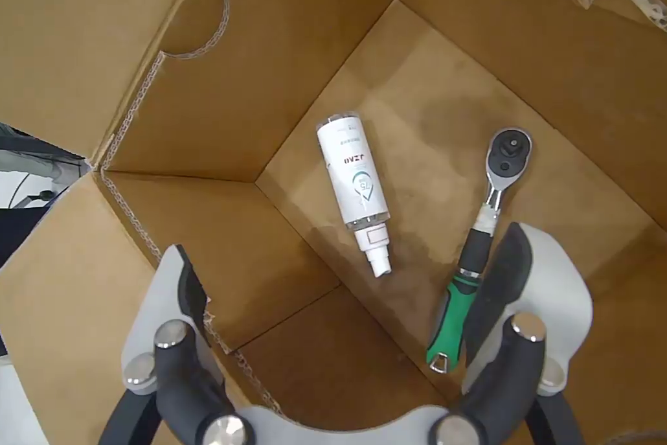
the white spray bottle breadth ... 0.037 m
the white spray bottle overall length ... 0.135 m
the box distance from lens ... 0.208 m
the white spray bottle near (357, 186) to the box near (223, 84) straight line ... 0.120 m
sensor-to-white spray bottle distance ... 0.248 m
